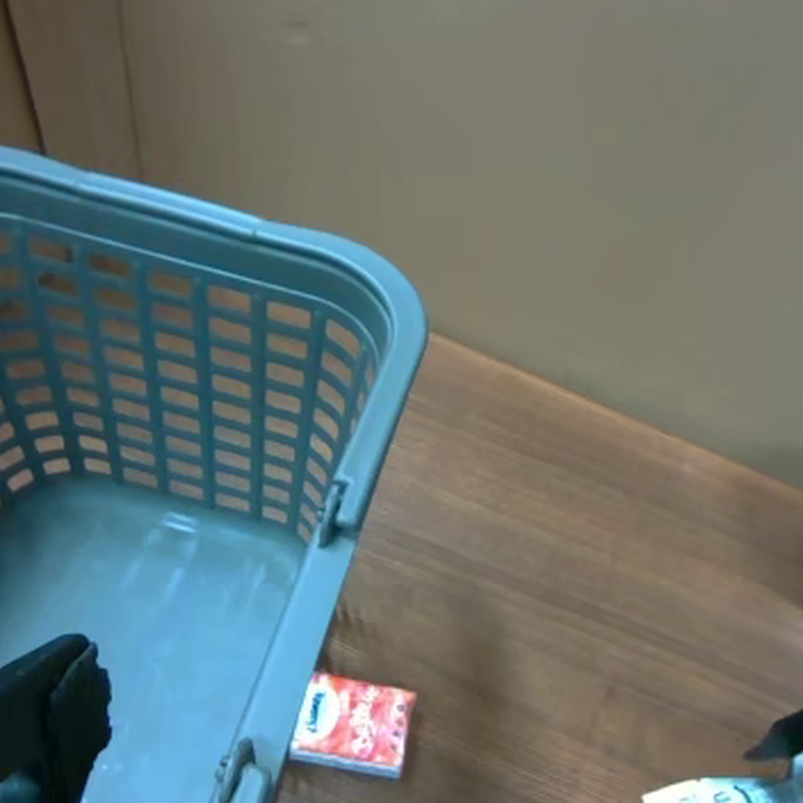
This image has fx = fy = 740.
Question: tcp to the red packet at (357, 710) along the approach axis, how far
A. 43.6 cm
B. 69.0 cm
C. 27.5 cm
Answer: C. 27.5 cm

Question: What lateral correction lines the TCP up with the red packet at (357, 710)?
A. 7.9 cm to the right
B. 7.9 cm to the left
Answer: B. 7.9 cm to the left

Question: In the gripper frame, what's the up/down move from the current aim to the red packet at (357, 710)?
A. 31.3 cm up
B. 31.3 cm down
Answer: B. 31.3 cm down

